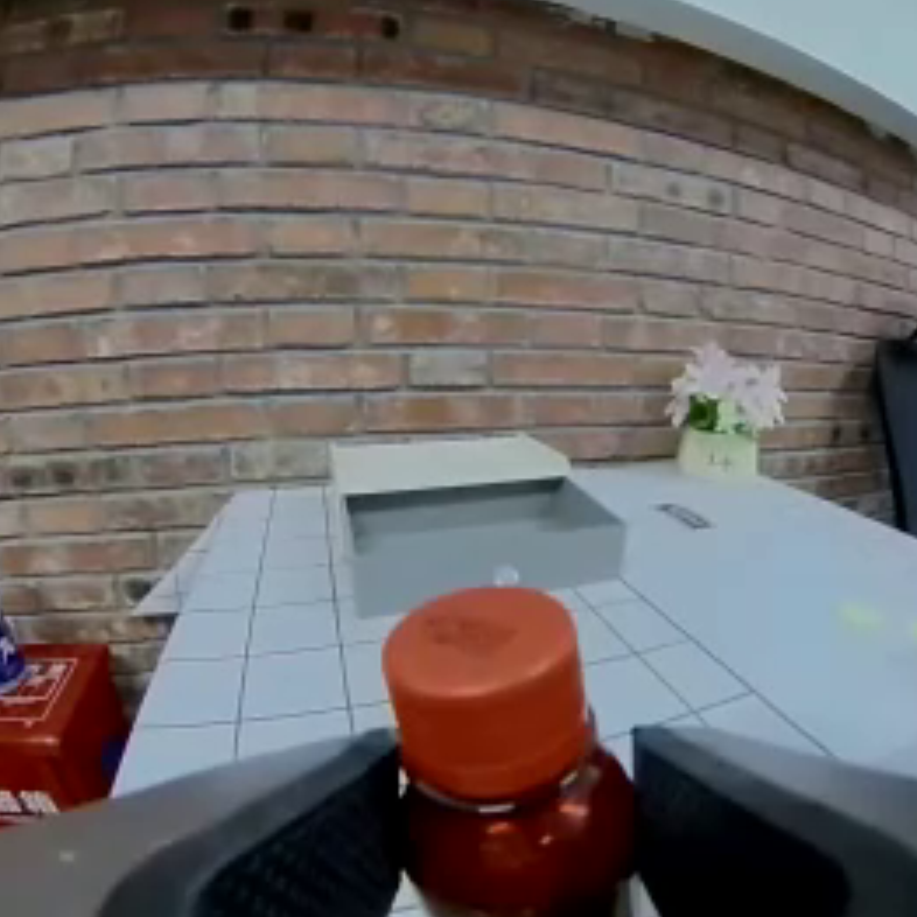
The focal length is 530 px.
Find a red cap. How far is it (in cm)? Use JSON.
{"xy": [481, 673], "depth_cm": 8.4}
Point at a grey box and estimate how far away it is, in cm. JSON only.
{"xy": [537, 540], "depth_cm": 43.1}
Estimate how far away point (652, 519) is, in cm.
62.7
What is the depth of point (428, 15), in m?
0.584
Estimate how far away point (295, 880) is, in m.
0.068
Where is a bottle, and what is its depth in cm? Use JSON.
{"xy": [512, 810], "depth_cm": 8.7}
